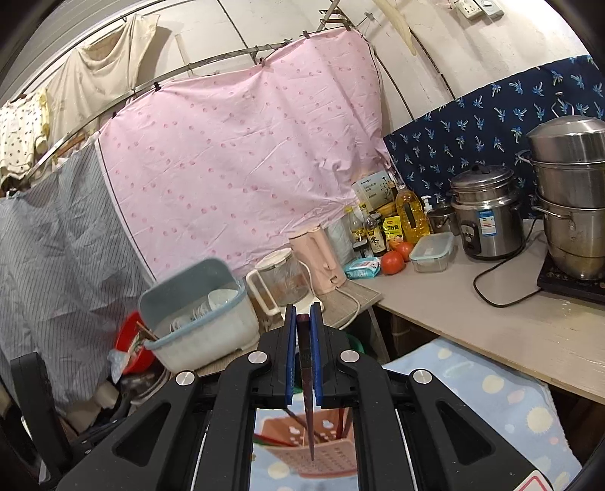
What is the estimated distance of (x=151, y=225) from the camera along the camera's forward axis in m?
0.79

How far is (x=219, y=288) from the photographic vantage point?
2.800 feet

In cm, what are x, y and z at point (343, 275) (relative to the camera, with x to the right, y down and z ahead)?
(15.0, 8.0, 89.2)

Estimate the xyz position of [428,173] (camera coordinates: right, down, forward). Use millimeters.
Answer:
(602, -392, 976)

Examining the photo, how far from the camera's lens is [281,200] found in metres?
0.97

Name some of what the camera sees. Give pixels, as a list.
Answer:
- single dark red chopstick [308,408]
- blue spotted cloth [492,389]
- pink caddy [308,450]

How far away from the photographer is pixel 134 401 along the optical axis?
0.57 m

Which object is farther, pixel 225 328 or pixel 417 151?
pixel 417 151

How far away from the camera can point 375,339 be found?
0.80m

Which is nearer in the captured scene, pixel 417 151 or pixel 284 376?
pixel 284 376

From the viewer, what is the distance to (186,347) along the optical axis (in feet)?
2.07

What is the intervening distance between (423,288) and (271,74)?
3.763 ft

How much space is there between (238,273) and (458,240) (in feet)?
2.98

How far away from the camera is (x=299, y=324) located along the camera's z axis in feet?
0.37

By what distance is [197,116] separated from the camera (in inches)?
31.03

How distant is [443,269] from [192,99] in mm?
1184

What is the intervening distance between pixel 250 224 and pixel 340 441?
2.744ft

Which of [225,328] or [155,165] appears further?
[155,165]
